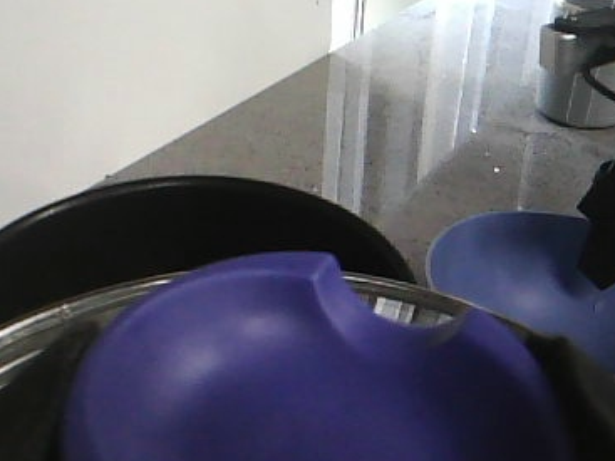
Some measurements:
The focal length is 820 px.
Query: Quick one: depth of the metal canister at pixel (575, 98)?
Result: roughly 29.2 inches
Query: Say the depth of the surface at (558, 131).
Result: roughly 29.6 inches
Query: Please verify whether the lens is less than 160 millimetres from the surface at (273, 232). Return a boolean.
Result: false
